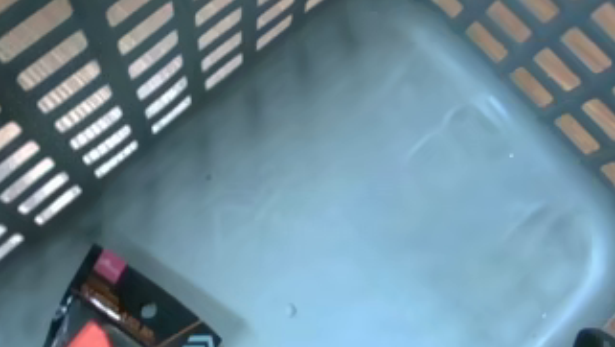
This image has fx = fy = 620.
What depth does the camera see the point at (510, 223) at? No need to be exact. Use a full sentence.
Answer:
The camera sees the point at (510, 223) at a depth of 14 in.
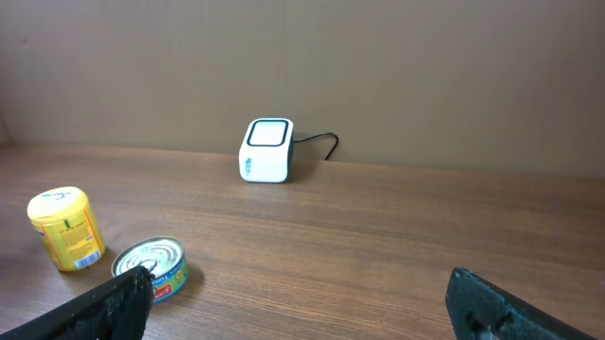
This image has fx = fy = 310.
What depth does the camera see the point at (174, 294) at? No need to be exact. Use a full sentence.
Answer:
The camera sees the point at (174, 294) at a depth of 13 in.
